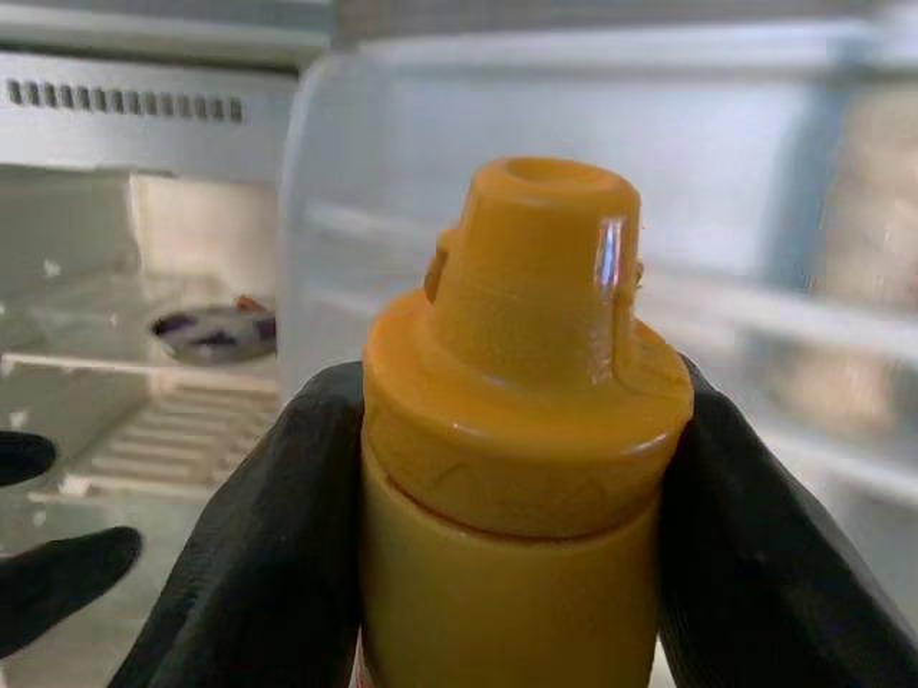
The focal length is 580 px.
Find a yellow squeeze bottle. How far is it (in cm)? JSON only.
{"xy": [531, 407], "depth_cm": 5.9}
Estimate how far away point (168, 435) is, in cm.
68.1
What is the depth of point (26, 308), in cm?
56.2
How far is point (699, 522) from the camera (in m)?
0.06
